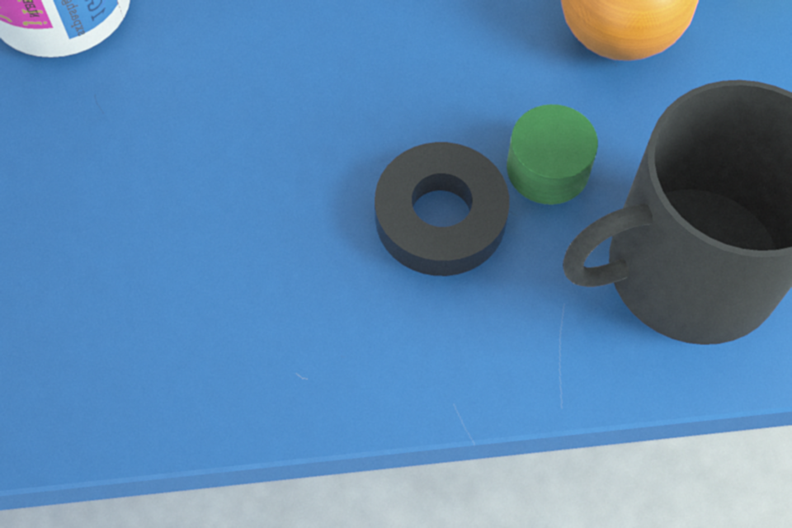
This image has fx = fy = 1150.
How far back from the lens is pixel (396, 446) (meters)? -> The depth of pixel (396, 446) is 0.560m.
Checking: how far is the cylinder at (551, 153) from the mug at (722, 197) (meters)? -> As the crow flies, the cylinder at (551, 153) to the mug at (722, 197) is 0.098m.
The mug at (722, 197) is how far from the camera (meters)? -> From the viewpoint of this photo, the mug at (722, 197) is 0.616m away.
How far is the cylinder at (551, 153) from me, looking through this camera (meters)? -> The z-distance from the camera to the cylinder at (551, 153) is 0.598m.
Tell me how far into the scene pixel (155, 456) sits, measured from the camera. (in meters) -> Pixel (155, 456) sits 0.558m from the camera.
Roughly how far is pixel (774, 183) from pixel (396, 446) in the actual scene (meters)? -> The vector from pixel (774, 183) to pixel (396, 446) has a length of 0.232m.
Depth estimate for pixel (337, 62), please. (in meters) -> The camera sees pixel (337, 62) at a depth of 0.658m.
